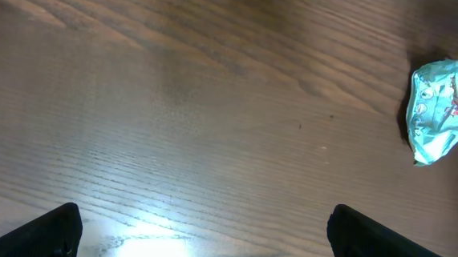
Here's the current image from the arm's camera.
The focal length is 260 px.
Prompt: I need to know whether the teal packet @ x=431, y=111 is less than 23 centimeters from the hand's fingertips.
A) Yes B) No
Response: B

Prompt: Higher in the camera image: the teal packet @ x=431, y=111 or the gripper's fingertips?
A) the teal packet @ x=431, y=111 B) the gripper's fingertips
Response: A

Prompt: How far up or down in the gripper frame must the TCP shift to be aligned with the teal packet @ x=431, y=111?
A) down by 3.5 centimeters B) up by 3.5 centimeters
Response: A

